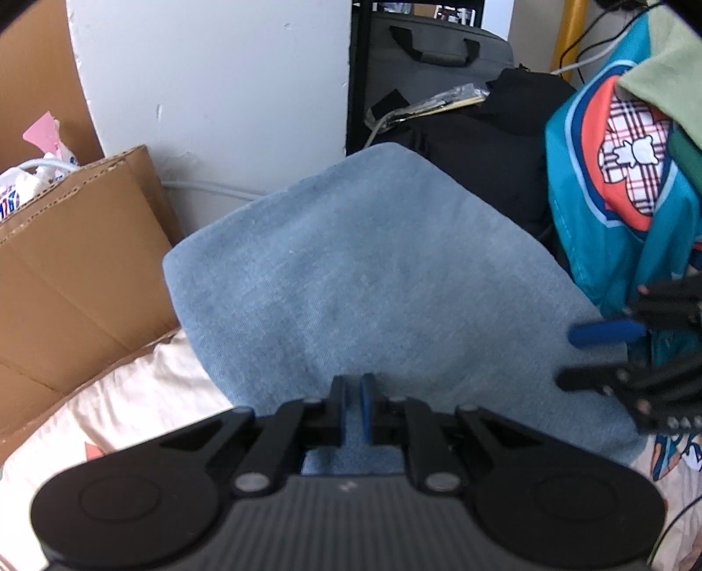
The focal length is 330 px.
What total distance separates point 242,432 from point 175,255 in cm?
15.1

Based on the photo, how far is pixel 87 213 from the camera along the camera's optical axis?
7.04 inches

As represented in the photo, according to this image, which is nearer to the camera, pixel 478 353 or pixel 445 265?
pixel 478 353

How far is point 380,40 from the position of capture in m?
0.431

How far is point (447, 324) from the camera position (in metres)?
0.173

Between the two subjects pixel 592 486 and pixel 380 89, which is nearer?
pixel 592 486

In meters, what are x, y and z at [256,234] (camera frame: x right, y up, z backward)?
(-0.055, 0.043, -0.186)

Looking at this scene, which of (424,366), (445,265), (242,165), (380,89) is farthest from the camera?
(380,89)

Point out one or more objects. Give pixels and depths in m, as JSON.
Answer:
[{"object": "pale printed sheet", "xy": [145, 395], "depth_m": 0.255}, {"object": "cardboard box", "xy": [75, 272], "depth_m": 0.204}, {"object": "black bag", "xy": [483, 141], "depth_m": 0.363}, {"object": "white wall", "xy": [220, 88], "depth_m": 0.221}]

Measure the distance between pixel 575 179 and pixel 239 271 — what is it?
0.289 meters

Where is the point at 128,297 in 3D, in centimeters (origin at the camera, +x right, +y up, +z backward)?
(-21.1, 0.8, -25.9)

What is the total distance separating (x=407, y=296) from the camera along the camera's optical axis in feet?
0.574

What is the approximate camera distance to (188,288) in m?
0.174

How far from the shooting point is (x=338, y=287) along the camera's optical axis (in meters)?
0.168

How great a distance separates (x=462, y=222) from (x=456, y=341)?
4.53 inches

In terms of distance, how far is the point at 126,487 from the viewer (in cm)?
4.8

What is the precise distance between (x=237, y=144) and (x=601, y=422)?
37.5 centimetres

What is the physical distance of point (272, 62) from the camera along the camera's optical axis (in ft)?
0.752
